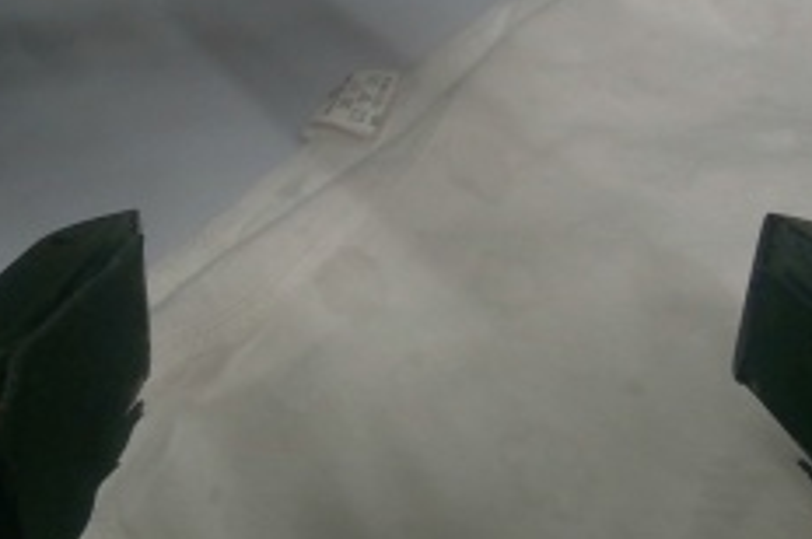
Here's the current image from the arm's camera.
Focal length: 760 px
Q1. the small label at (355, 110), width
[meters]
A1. about 0.018 m

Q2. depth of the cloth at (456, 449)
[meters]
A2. about 0.137 m

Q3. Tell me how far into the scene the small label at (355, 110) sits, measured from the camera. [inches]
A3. about 7.9 in

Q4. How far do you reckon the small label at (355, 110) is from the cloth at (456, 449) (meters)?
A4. about 0.097 m

